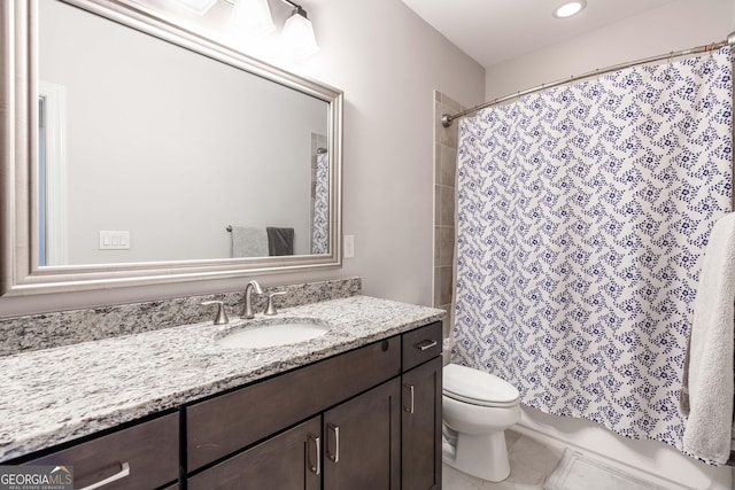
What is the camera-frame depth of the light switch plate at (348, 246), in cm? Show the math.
Edges: (349, 234), (348, 258)
Real size across the view: about 11.5 cm
Size in pixels = sqrt((349 - 348)^2 + (258 - 234)^2) = 24 px
Focal length: about 340 px
Distance = focal length * real size / size in pixels = 340 * 11.5 / 24 = 162.9 cm
